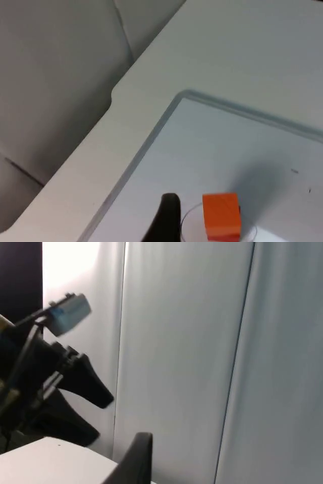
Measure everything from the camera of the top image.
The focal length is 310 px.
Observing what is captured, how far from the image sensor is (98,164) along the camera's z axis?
641 millimetres

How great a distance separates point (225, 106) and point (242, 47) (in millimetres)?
185

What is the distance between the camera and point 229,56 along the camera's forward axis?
748 millimetres

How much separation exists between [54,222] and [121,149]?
19.0cm

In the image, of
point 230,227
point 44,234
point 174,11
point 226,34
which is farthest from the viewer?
point 174,11

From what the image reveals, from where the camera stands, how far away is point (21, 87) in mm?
578

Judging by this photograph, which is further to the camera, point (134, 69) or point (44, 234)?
point (134, 69)

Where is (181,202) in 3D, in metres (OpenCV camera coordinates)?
(0.034, 0.137, 0.556)

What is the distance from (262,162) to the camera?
572 millimetres

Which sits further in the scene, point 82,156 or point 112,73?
point 112,73

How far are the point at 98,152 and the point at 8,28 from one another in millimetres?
287

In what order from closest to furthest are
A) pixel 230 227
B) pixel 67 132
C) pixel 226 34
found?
1. pixel 230 227
2. pixel 67 132
3. pixel 226 34

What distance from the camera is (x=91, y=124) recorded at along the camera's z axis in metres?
0.80

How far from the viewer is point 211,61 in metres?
0.75

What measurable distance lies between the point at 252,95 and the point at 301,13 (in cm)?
29.4

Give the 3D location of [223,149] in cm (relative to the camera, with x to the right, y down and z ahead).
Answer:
(11.8, 4.4, 60.1)

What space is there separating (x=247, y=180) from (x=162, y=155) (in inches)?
6.63

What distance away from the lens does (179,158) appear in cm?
60.7

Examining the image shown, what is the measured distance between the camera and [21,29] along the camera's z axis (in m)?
0.53

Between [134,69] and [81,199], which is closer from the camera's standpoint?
[81,199]

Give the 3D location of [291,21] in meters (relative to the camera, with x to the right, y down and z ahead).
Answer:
(0.319, -0.262, 0.777)

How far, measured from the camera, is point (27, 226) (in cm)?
59.5

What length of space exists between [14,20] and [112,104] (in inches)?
10.95
